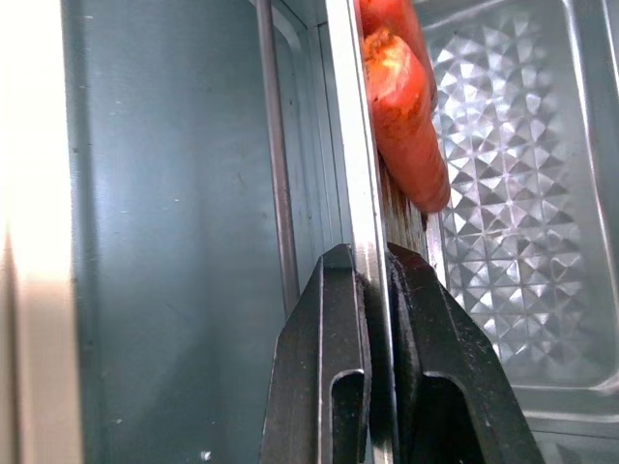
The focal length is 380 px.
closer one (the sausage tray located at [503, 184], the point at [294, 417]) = The point at [294, 417].
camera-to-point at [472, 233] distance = 21.0 cm.
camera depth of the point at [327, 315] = 6.7 cm.
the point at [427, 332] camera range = 6.4 cm.
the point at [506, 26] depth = 19.9 cm.
